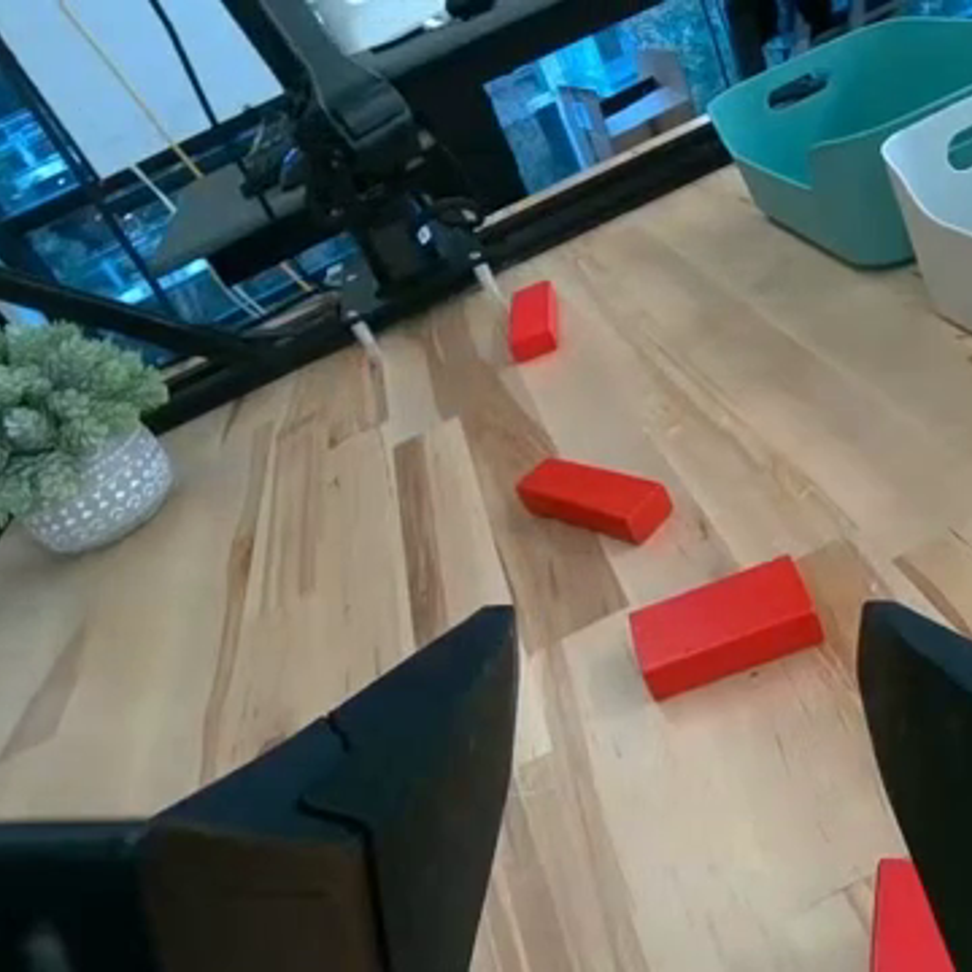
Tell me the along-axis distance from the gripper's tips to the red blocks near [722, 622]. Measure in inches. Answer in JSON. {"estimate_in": 6.4}
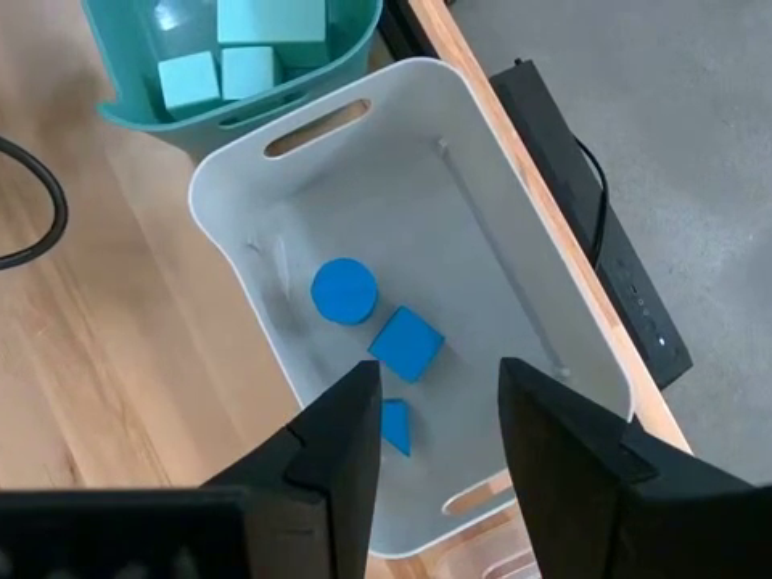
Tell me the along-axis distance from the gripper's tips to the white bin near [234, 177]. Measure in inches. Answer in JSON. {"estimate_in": 6.5}
